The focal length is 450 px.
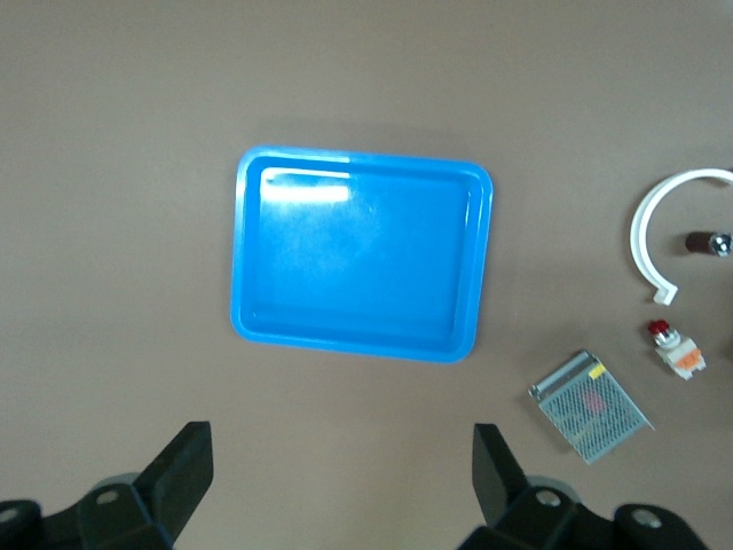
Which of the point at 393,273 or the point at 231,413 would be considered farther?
the point at 231,413

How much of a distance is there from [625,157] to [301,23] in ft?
1.507

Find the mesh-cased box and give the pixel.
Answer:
(590, 406)

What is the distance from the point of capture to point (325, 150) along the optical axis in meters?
0.599

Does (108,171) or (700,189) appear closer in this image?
(700,189)

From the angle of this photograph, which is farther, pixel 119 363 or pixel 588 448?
pixel 119 363

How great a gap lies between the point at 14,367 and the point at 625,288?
900 mm

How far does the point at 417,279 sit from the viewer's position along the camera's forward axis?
2.012 ft

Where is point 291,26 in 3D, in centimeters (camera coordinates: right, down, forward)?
(-10.3, -33.3, 58.0)

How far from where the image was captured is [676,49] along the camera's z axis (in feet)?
1.819

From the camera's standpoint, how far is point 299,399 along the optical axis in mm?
648

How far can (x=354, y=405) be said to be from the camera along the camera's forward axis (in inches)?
25.35

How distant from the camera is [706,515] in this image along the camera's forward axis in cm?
63.4

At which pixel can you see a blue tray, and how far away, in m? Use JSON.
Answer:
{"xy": [249, 258], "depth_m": 0.611}

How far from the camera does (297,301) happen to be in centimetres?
62.9

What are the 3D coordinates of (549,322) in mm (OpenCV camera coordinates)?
(247, 59, 612)

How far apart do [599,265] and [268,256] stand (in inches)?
17.84

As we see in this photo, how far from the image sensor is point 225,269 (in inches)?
24.79

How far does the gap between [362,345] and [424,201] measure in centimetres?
21.2
